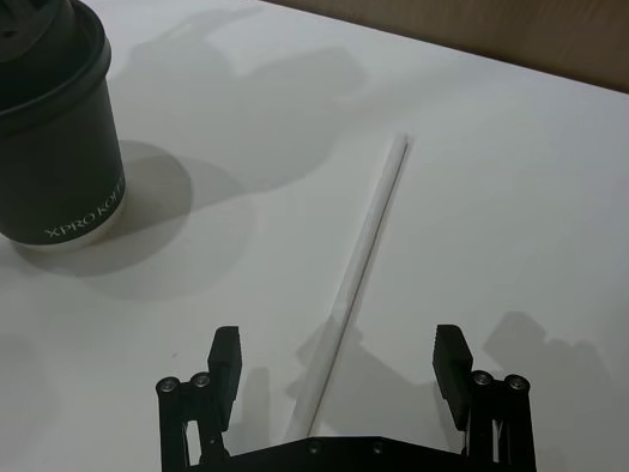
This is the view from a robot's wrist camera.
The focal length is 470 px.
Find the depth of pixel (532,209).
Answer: 27.6 centimeters
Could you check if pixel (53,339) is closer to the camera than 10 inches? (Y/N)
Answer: Y
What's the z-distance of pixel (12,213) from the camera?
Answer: 19.6 centimeters
